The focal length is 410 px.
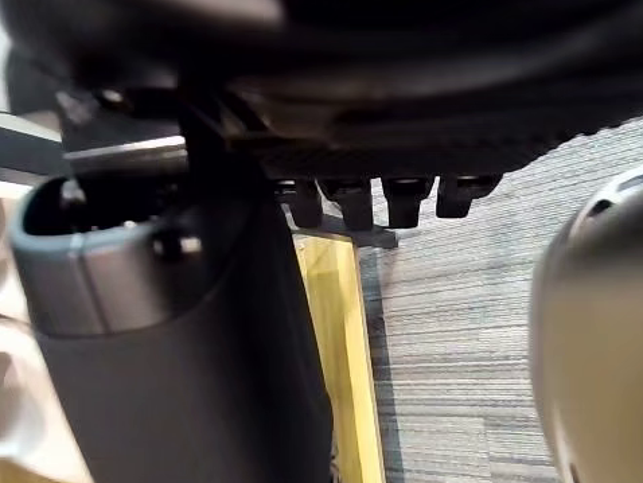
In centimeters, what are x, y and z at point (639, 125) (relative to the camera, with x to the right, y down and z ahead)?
(38.1, -13.9, 46.3)

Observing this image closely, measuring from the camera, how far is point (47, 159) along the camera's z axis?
0.26 m

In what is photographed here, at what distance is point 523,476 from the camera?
49.9 centimetres

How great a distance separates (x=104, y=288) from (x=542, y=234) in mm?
568

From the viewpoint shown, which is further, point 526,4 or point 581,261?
point 581,261

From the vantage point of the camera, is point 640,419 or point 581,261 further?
point 581,261

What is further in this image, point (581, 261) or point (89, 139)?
point (581, 261)

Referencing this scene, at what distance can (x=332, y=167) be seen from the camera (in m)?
0.07

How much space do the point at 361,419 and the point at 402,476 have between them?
15.5 centimetres

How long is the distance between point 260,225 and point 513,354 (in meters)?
0.56

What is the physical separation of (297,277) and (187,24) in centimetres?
3.9

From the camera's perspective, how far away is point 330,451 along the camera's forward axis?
0.226 feet

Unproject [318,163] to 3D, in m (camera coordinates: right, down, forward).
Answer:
(0.000, -0.013, 0.068)

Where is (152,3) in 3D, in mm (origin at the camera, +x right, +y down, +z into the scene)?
(-16, -23, 42)

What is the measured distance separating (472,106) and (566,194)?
543 millimetres

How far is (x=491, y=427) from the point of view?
529mm

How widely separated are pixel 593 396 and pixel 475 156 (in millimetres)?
52

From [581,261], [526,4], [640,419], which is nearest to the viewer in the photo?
[526,4]

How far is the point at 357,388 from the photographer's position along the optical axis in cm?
54.9

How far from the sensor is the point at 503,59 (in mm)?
45

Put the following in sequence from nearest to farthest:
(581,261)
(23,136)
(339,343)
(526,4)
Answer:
(526,4)
(581,261)
(23,136)
(339,343)

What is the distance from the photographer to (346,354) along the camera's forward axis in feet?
1.82

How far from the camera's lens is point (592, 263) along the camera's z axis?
3.32 inches
